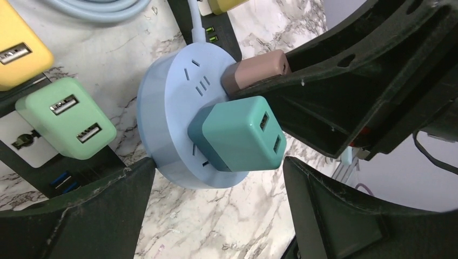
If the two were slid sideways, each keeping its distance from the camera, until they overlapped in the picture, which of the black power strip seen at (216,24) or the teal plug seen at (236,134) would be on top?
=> The teal plug
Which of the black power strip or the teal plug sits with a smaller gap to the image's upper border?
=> The black power strip
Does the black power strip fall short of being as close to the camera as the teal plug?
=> Yes
